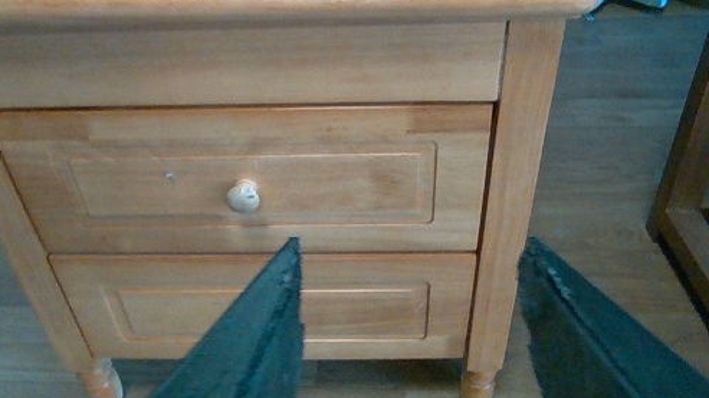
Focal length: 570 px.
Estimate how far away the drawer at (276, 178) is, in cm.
44.5
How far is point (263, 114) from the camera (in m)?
0.41
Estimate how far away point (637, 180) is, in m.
0.95
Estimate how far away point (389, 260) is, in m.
0.49
